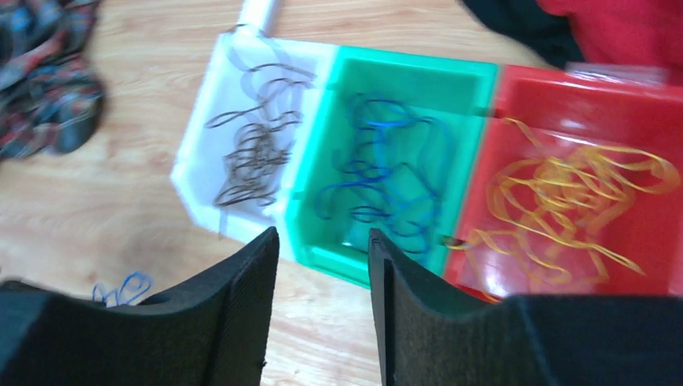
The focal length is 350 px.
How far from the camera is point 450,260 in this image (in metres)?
0.219

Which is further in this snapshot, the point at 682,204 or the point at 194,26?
the point at 194,26

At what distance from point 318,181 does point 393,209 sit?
0.079 metres

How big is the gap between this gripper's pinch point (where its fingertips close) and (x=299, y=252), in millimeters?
143

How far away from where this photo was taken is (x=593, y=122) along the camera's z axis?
24.5 centimetres

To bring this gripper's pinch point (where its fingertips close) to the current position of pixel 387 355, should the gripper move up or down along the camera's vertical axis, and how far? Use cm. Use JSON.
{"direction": "down", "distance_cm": 2.2}

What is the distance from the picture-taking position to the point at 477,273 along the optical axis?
0.892 feet

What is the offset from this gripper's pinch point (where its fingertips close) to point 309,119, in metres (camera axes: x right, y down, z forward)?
(-0.016, -0.075, 0.121)

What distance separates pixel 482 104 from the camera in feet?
0.746

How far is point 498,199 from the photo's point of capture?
0.858ft

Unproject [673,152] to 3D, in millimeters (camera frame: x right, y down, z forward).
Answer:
(205, -24, 210)

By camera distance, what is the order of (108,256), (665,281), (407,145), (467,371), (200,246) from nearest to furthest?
1. (467,371)
2. (665,281)
3. (407,145)
4. (200,246)
5. (108,256)

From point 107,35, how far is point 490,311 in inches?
24.64

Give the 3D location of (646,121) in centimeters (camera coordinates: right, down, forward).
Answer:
(19.8, -4.5, 22.0)

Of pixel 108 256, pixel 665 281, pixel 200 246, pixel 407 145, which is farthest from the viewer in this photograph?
pixel 108 256

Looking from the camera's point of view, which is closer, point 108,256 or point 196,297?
point 196,297

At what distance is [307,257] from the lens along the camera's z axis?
28.8 cm

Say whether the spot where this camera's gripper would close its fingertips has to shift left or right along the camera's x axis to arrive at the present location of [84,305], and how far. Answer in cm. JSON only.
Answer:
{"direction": "left", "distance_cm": 2.2}

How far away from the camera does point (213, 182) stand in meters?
0.340

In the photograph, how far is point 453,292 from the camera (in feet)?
0.262

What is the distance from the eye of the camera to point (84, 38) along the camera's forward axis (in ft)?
1.631

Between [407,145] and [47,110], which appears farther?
[47,110]

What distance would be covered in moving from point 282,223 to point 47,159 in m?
0.444

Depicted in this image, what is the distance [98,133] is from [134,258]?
0.618 feet

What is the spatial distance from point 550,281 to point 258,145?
0.281 metres

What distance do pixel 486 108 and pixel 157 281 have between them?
379 mm

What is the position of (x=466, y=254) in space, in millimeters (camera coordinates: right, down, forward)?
(82, 41, 221)
